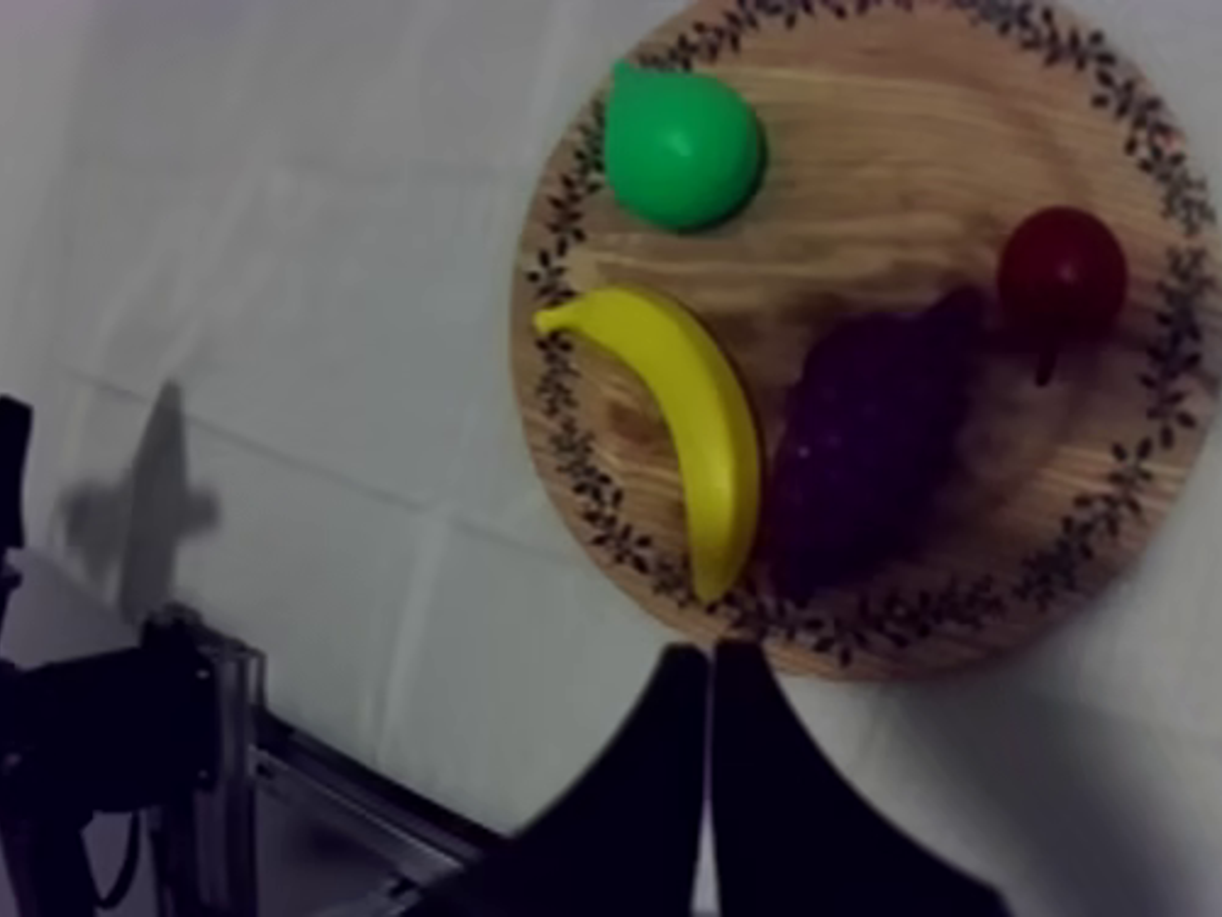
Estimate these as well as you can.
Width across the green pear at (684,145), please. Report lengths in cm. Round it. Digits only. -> 7
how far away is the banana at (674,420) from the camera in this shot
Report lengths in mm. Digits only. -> 366
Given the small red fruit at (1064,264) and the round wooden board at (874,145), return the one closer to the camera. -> small red fruit
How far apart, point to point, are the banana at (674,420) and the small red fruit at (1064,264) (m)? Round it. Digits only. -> 0.16
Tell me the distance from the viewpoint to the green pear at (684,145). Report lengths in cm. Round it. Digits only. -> 35
